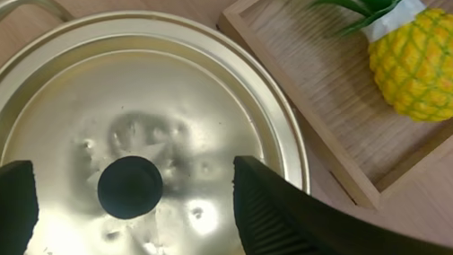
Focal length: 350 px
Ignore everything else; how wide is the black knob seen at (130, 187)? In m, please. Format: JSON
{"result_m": 0.029}

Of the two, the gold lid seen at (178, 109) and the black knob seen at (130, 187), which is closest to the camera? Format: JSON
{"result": "black knob"}

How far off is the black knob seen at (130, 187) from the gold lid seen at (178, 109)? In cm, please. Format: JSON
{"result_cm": 4.8}

